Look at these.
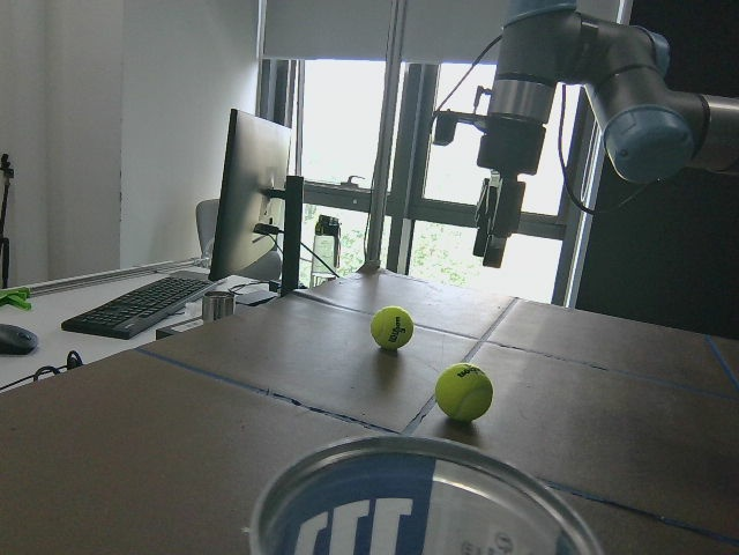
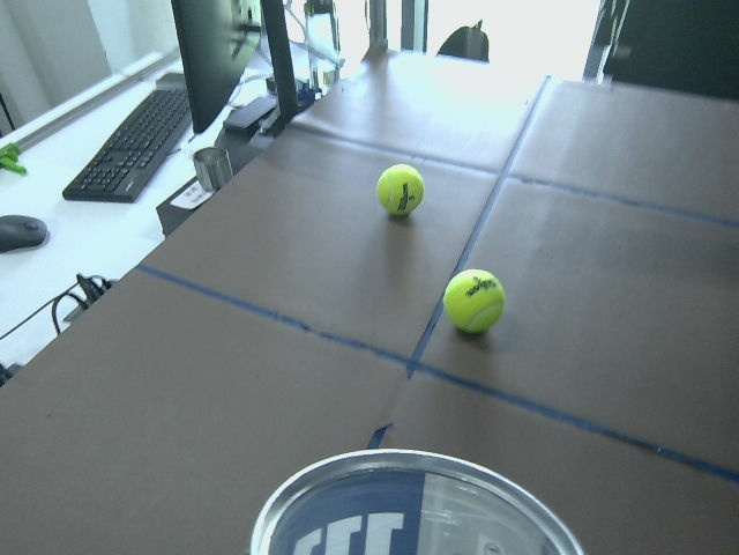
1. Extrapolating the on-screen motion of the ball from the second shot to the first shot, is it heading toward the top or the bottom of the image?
the bottom
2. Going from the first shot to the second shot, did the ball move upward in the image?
yes
